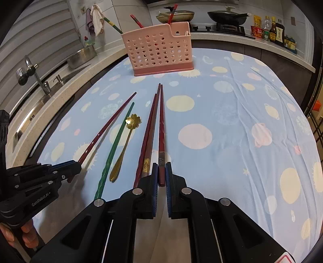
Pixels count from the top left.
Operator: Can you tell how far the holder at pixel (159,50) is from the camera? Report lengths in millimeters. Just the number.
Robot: 277
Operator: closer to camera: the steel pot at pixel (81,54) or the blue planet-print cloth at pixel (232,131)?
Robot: blue planet-print cloth
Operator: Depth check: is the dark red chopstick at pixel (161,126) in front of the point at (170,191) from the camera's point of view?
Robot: Nope
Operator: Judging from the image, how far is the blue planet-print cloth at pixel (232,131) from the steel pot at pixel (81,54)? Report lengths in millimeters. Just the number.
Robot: 980
